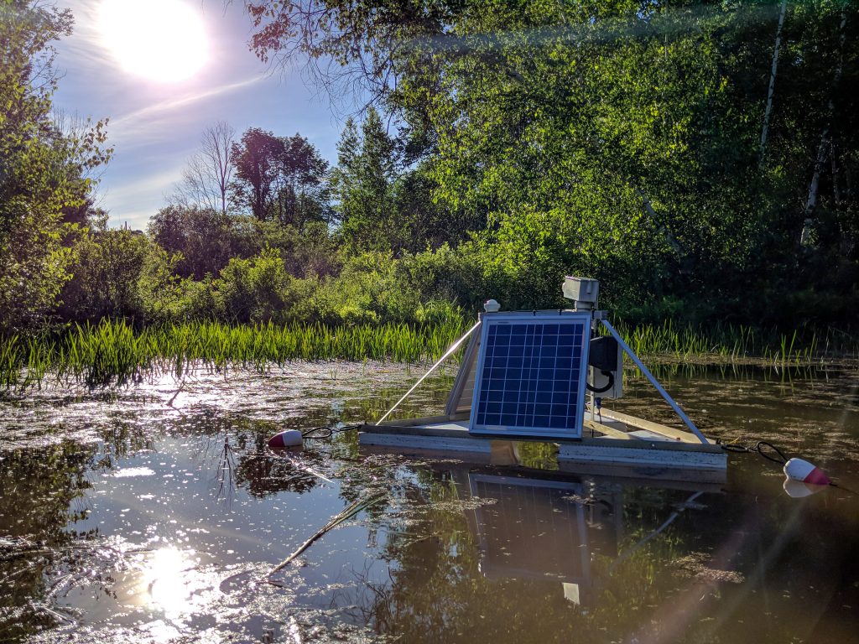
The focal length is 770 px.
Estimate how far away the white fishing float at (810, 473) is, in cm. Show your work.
Edge pixels: (783, 469), (830, 480)
Real size ≈ 34.4 cm
Apparent size = √((830 − 783)² + (480 − 469)²) = 48 px
Distance = focal length × real size / apparent size = 770 × 34.4 / 48 = 551.8 cm
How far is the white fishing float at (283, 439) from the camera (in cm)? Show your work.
Edge pixels: (267, 440), (303, 438)
Real size ≈ 31.2 cm
Apparent size = √((303 − 267)² + (440 − 438)²) = 36 px
Distance = focal length × real size / apparent size = 770 × 31.2 / 36 = 667.3 cm
